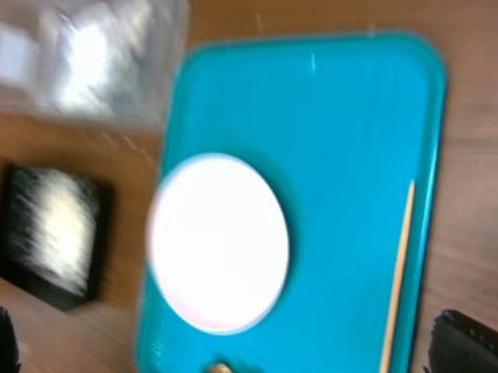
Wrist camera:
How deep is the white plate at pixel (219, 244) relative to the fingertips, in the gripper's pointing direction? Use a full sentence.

Counting only the direction the gripper points, the white plate at pixel (219, 244) is ahead of the jaw tips by 324 mm.

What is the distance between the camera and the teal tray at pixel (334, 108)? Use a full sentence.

From the viewpoint of this photo, the teal tray at pixel (334, 108) is 417 mm away.

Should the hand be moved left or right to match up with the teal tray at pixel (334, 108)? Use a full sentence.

Relative to the end effector, the teal tray at pixel (334, 108) falls on the right.

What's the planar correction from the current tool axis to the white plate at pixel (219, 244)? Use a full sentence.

In the gripper's frame, pointing the fingers straight at the white plate at pixel (219, 244) calls for a shift of 5 mm left and 195 mm down.

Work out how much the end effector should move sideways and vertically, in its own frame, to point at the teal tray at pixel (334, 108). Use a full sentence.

The in-plane displacement from the gripper axis to the teal tray at pixel (334, 108) amounts to 106 mm right and 45 mm down.

